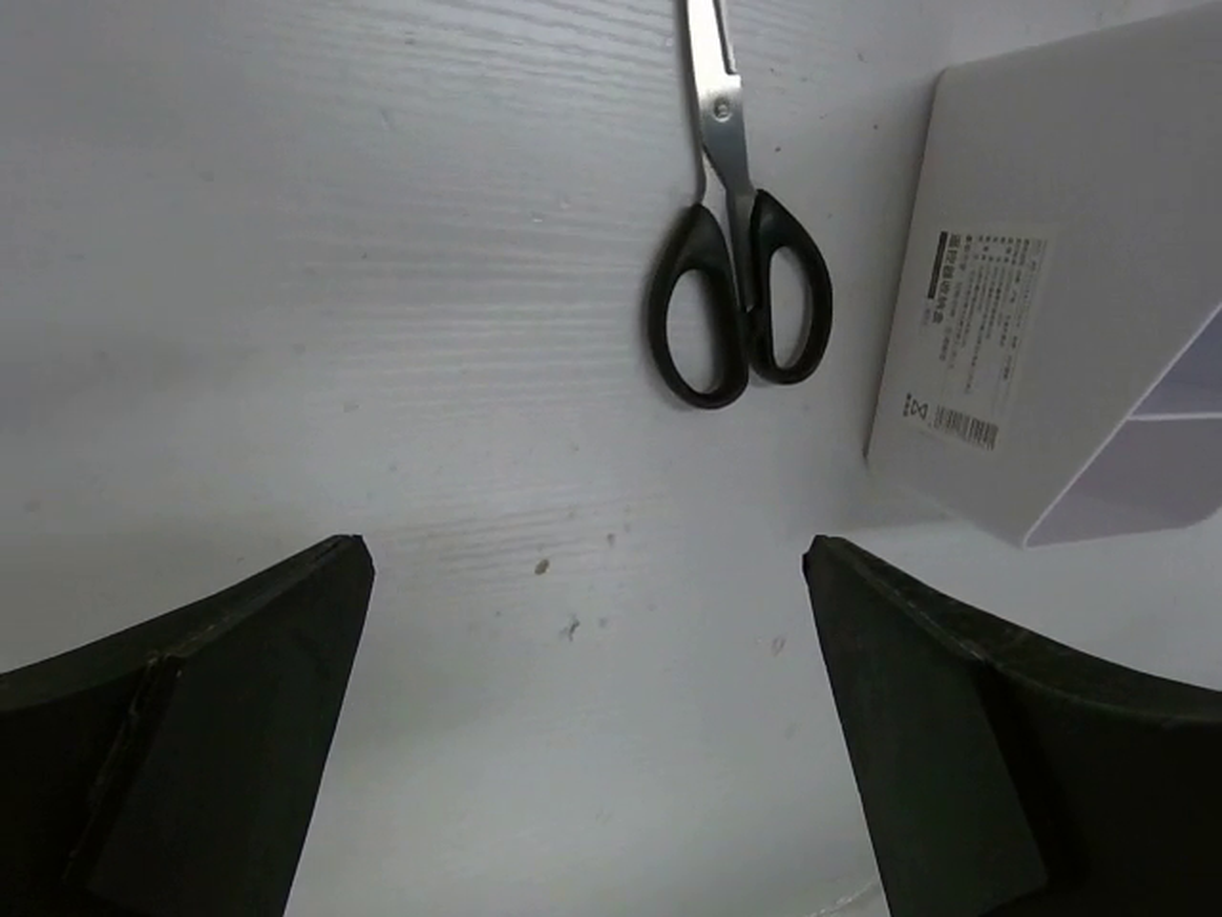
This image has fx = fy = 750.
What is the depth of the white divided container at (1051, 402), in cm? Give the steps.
Actual size ≈ 14.2 cm
Edges: (1045, 46), (1045, 543)
Apparent size = 543 - 46 = 497 px
Depth = focal length * actual size / apparent size = 750 * 14.2 / 497 = 21.4 cm
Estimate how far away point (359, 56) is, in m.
0.177
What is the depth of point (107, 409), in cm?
18.0
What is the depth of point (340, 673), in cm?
13.6
